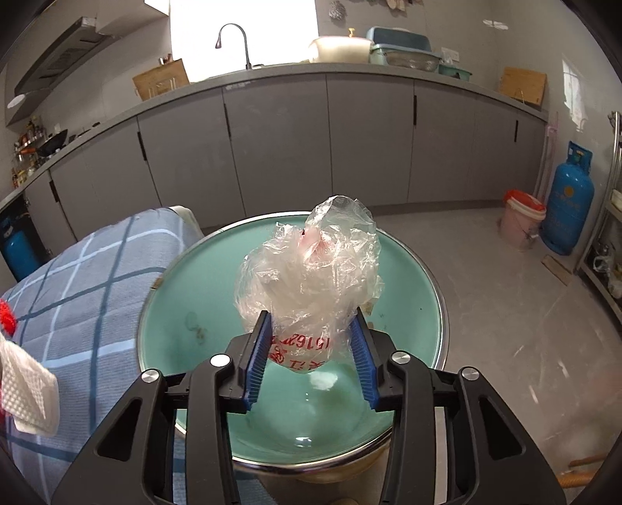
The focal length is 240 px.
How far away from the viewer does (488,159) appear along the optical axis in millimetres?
1048

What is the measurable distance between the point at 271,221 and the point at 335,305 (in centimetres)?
15.0

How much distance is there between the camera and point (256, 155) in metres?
0.970

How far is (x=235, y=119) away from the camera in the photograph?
33.84 inches

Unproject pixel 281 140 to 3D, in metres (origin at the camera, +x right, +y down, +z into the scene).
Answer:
(-0.113, -0.491, 0.942)

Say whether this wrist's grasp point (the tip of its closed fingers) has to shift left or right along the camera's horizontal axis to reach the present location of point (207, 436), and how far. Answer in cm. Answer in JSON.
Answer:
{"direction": "left", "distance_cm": 2.6}

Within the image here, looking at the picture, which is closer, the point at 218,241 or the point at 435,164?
the point at 218,241

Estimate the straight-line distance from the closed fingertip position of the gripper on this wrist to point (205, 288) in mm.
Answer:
136

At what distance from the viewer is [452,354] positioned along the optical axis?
0.622 metres

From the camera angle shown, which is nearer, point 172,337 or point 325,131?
point 172,337

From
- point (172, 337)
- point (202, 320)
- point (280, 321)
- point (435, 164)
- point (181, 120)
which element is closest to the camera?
point (280, 321)

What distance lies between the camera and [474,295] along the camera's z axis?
2.576 feet

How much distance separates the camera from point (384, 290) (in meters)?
0.217

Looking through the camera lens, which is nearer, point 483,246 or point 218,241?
point 218,241

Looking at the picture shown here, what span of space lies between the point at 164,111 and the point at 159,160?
0.783 ft

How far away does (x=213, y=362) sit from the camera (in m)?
0.071

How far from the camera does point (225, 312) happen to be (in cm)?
24.4

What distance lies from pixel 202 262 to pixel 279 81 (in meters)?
0.907

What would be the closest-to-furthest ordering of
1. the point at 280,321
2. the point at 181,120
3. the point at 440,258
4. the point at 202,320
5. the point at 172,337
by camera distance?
1. the point at 280,321
2. the point at 172,337
3. the point at 202,320
4. the point at 181,120
5. the point at 440,258

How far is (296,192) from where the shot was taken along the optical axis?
3.622 ft

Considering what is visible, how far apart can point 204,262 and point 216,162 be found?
0.908 metres

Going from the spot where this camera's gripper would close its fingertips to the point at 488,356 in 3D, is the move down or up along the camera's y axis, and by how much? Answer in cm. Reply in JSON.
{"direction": "down", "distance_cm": 30.3}

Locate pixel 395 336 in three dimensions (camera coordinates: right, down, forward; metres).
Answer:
(0.079, 0.073, 0.197)

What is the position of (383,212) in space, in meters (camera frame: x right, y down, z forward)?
(0.402, -0.229, 1.225)

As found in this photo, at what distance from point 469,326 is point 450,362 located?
0.174 meters

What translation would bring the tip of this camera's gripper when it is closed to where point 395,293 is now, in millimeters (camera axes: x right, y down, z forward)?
(75, -4, 68)

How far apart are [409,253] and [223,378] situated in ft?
0.520
